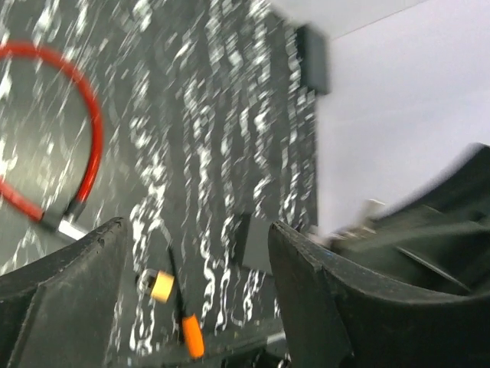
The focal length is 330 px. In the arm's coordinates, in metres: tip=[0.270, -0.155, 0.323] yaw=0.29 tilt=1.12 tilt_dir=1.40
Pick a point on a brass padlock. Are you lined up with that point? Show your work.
Brass padlock: pixel (161, 286)
Spot straight below the gripper: (15, 214)
Error right in the picture ≈ 0.197 m
Error up in the picture ≈ -0.110 m
Picture right, in the arm's axes = (cos(yaw), sin(yaw)) = (cos(0.29), sin(0.29)) = (0.958, 0.286)
Picture up, in the arm's axes = (-sin(yaw), cos(yaw)) = (-0.286, 0.958)
Move = error right × picture right + error up × picture up = 0.197 × (0.958, 0.286) + (-0.110) × (-0.286, 0.958) = (0.220, -0.049) m
Target = tip + move = (0.270, -0.155) + (0.220, -0.049) = (0.490, -0.204) m
Distance to move = √(0.220² + (-0.049)²) = 0.225 m
Lined up (within 0.02 m)? 0.225 ≥ 0.02, so no
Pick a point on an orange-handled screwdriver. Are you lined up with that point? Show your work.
Orange-handled screwdriver: pixel (191, 336)
Spot straight below the gripper: (15, 214)
Error right in the picture ≈ 0.249 m
Error up in the picture ≈ -0.194 m
Picture right, in the arm's axes = (cos(yaw), sin(yaw)) = (cos(0.29), sin(0.29)) = (0.958, 0.286)
Picture up, in the arm's axes = (-sin(yaw), cos(yaw)) = (-0.286, 0.958)
Move = error right × picture right + error up × picture up = 0.249 × (0.958, 0.286) + (-0.194) × (-0.286, 0.958) = (0.294, -0.115) m
Target = tip + move = (0.270, -0.155) + (0.294, -0.115) = (0.564, -0.270) m
Distance to move = √(0.294² + (-0.115)²) = 0.316 m
Lined up (within 0.02 m)? 0.316 ≥ 0.02, so no
